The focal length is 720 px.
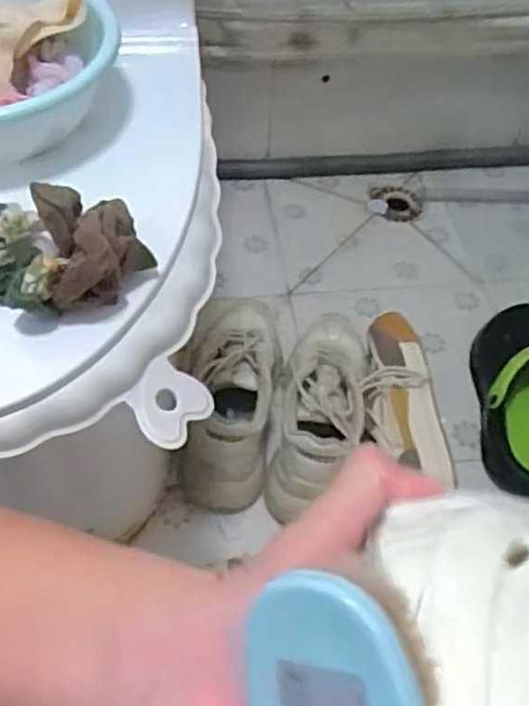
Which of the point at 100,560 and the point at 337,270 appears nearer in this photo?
the point at 100,560

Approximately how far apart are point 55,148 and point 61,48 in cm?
10.1

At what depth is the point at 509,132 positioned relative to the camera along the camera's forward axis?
124.2cm

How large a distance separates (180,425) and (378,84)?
0.856 m

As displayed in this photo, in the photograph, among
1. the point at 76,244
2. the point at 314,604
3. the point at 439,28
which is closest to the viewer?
the point at 314,604

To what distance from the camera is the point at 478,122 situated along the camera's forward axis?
123.4cm

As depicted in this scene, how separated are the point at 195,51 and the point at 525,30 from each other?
650 millimetres

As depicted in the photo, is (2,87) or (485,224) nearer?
(2,87)

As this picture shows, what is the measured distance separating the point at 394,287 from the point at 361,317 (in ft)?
0.246

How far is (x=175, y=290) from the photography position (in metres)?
0.534

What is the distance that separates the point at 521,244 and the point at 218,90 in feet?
1.804

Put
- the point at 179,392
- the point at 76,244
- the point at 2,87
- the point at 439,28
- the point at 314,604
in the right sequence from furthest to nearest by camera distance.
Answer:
the point at 439,28
the point at 2,87
the point at 179,392
the point at 76,244
the point at 314,604

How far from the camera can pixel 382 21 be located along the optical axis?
1046 millimetres

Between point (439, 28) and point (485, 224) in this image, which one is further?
point (485, 224)

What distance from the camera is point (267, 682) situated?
20.6 cm

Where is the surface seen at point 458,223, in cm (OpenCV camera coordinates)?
(32.0, -21.5, 120.5)

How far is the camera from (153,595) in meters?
0.257

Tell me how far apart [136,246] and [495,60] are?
34.63 inches

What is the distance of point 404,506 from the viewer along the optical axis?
0.286 metres

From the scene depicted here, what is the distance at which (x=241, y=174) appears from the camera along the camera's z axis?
1269mm

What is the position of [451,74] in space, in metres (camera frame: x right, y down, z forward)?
(0.303, -0.451, 1.158)

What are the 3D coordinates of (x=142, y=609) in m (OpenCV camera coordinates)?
(-0.042, 0.086, 0.252)

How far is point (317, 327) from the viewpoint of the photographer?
964 mm
